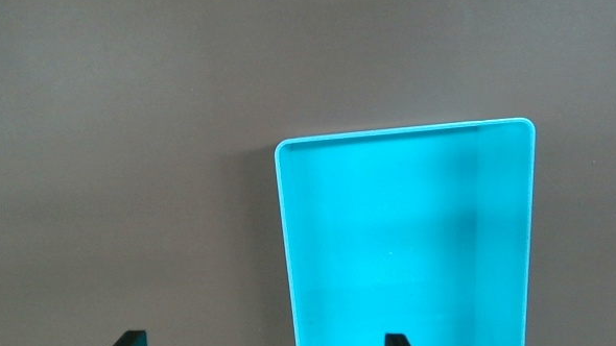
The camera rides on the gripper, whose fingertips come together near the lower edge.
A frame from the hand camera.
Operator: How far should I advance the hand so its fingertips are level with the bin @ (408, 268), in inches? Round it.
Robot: It's 13 inches.
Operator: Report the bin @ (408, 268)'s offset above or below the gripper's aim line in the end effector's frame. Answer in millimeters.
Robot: It's 72 millimeters down.
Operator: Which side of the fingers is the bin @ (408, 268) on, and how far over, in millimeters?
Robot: About 156 millimeters to the right, I think.
